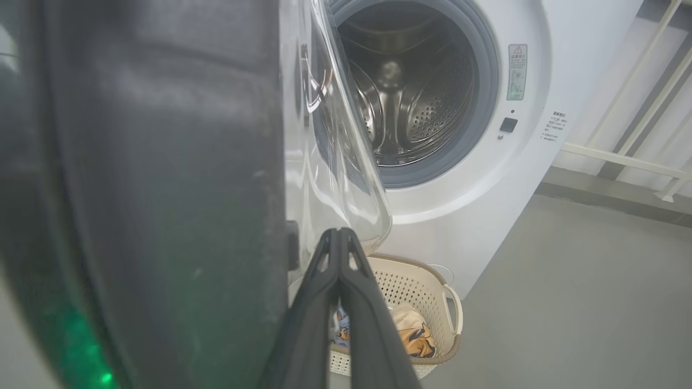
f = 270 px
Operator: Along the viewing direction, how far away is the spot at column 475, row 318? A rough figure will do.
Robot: 0.64 metres.
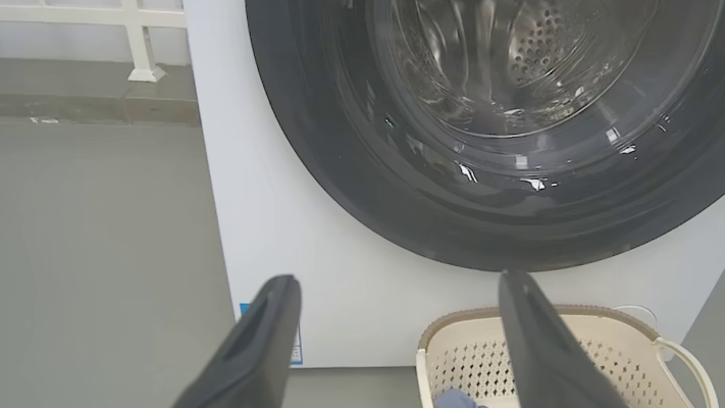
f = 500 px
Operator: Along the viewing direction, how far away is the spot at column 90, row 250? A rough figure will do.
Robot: 0.83 metres.
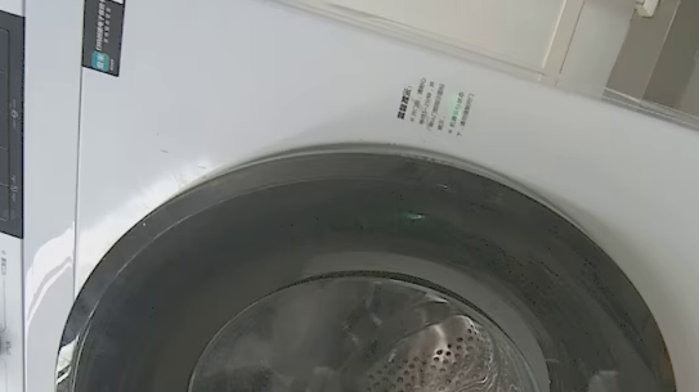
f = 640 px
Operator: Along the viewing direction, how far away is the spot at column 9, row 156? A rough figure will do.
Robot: 0.46 metres.
